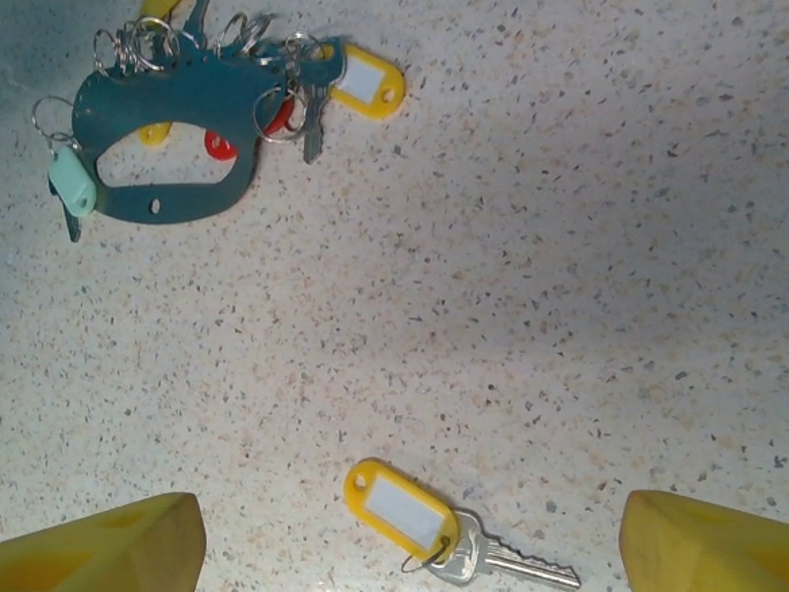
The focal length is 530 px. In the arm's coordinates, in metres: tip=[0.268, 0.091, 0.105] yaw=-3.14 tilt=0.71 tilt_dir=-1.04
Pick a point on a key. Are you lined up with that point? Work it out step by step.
Key: pixel (503, 553)
Spot straight below the gripper: (523, 459)
Error right in the image ≈ -0.008 m
Error up in the image ≈ -0.031 m
Image right, in the arm's axes = (cos(yaw), sin(yaw)) = (cos(-3.14), sin(-3.14)) = (-1.000, -0.002)
Image up, in the arm's axes = (-sin(yaw), cos(yaw)) = (0.002, -1.000)
Move = error right × image right + error up × image up = -0.008 × (-1.000, -0.002) + (-0.031) × (0.002, -1.000) = (0.008, 0.031) m
New position = tip + move = (0.268, 0.091) + (0.008, 0.031) = (0.276, 0.122) m
Distance to move = √(0.008² + 0.031²) = 0.032 m
Lined up (within 0.02 m)? 0.032 ≥ 0.02, so no
